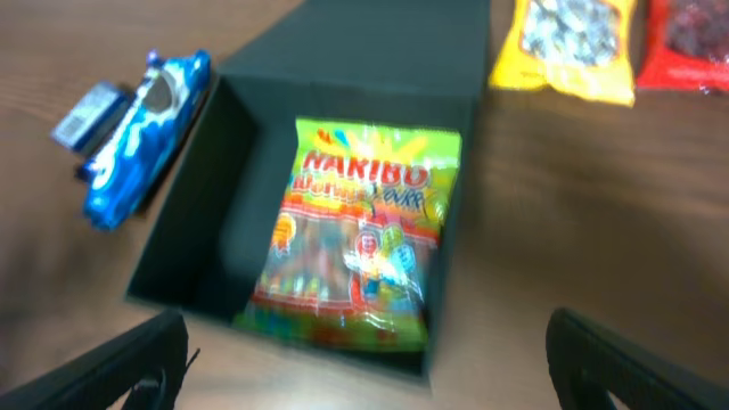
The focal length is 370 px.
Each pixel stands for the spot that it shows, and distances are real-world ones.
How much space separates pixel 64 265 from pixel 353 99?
1.014 feet

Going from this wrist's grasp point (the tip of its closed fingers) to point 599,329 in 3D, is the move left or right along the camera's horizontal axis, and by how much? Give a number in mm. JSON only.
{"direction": "right", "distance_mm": 52}

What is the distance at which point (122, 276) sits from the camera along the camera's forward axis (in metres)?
0.33

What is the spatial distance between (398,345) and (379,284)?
45 mm

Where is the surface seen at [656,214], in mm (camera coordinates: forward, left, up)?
(274, -222, -9)

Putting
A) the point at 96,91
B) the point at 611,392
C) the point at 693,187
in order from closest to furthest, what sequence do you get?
the point at 611,392
the point at 693,187
the point at 96,91

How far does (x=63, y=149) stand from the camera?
0.39 m

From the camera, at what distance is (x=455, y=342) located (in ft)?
0.87

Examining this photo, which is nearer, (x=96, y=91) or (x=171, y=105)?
(x=171, y=105)

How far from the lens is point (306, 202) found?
30.0 centimetres

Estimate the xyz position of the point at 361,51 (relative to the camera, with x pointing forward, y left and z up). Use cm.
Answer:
(29.8, 0.0, 12.2)

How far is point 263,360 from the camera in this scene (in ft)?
0.92

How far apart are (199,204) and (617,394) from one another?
0.28 metres

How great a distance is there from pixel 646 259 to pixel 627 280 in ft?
0.07

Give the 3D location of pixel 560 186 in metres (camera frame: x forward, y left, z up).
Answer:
(0.294, -0.160, 0.014)

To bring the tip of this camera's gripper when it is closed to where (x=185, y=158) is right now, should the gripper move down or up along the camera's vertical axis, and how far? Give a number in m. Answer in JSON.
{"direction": "up", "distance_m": 0.067}

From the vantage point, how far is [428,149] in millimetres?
294

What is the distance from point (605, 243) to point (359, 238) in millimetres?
183

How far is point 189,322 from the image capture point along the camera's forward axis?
0.987 ft

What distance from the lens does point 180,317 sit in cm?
9.5

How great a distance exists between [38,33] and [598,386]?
0.66 metres

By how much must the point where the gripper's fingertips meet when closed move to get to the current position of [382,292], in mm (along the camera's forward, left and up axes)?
(171, -15, -29)

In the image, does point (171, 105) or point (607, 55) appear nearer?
point (607, 55)

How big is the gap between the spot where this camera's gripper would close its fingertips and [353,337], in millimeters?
166

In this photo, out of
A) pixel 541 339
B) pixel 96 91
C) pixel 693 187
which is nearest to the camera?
pixel 541 339

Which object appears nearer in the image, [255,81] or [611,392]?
[611,392]

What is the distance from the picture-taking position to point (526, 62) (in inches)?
12.37
